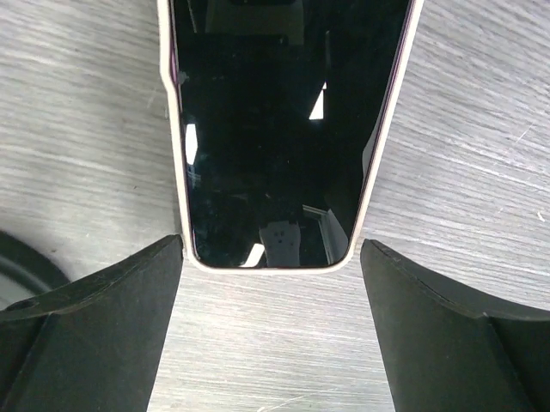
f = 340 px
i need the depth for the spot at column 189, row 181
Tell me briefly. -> 0.131 m, roughly.
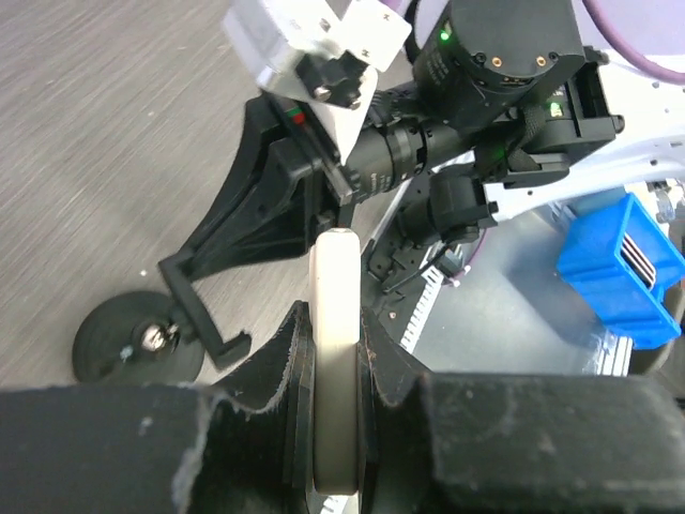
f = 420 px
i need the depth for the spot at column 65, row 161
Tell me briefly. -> 0.397 m, roughly.
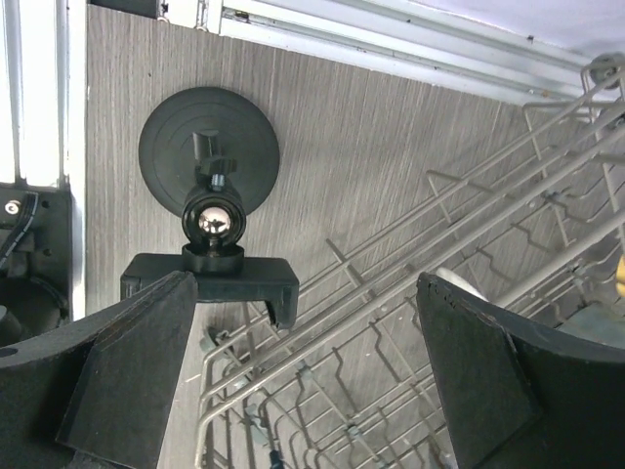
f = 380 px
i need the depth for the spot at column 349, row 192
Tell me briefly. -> 0.369 m, roughly.
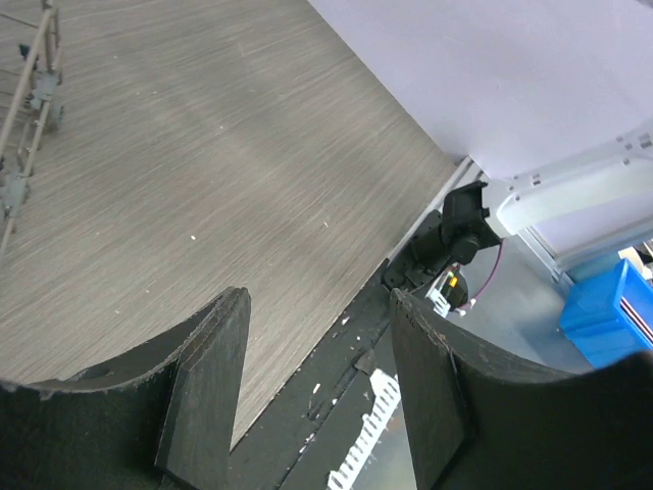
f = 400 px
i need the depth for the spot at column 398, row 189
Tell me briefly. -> 0.673 m, roughly.
